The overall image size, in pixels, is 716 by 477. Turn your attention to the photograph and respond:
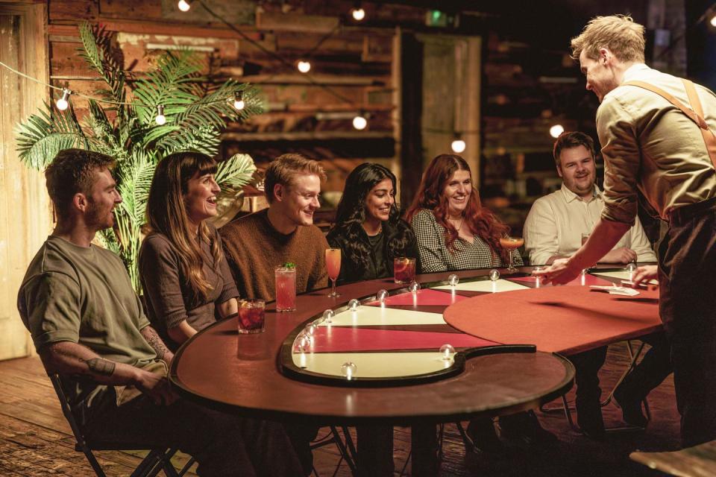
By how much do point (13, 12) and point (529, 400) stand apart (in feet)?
15.3

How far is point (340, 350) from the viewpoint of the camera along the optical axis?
7.50 ft

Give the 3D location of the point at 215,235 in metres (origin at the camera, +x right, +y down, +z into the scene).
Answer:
(-0.56, -0.01, 3.28)

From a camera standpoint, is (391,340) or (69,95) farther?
(69,95)

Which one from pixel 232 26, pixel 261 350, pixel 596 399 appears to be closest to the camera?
pixel 261 350

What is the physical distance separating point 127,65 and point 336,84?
1.70 metres

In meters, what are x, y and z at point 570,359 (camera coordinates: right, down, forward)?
(0.98, 0.56, 3.79)

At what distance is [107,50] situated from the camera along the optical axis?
5.48 meters

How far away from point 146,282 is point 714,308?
1897 millimetres

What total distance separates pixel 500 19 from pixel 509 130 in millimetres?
994

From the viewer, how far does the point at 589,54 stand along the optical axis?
2922mm

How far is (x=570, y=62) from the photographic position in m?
7.87

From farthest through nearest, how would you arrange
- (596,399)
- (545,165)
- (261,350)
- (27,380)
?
(545,165) > (27,380) > (596,399) > (261,350)

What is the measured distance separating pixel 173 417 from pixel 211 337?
0.89 feet

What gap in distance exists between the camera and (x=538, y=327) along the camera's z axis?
8.40 feet

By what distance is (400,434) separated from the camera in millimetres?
3922

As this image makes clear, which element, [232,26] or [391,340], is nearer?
[391,340]

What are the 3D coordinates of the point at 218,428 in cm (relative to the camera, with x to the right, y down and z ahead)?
(-39, 53, 229)

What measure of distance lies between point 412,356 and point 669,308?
921 mm

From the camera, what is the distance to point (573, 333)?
2490 millimetres

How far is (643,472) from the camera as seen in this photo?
11.0ft

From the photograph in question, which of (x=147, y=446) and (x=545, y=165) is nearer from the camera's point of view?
(x=147, y=446)

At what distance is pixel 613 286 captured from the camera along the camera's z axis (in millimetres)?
3289
